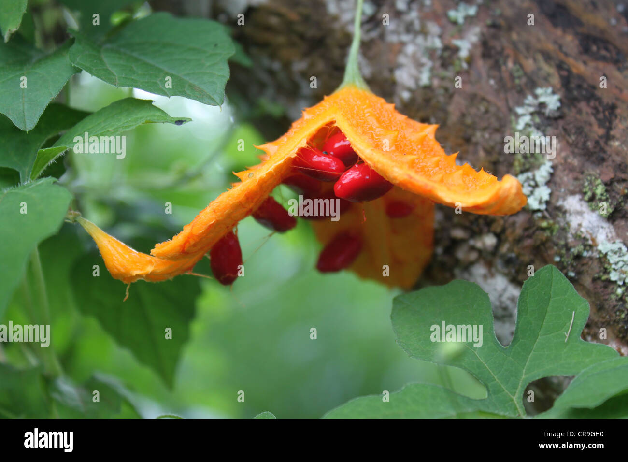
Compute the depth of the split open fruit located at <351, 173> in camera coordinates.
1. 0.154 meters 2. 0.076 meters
1
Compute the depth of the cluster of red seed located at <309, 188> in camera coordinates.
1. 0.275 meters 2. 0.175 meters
2
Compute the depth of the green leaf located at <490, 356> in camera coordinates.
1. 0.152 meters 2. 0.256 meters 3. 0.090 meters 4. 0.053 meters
1
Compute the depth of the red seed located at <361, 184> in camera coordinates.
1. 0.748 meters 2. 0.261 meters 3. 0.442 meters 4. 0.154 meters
4
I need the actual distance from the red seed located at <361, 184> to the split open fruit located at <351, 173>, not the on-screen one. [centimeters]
0.3 centimeters
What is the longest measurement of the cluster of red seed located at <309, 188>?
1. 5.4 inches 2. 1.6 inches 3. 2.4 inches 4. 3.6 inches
2
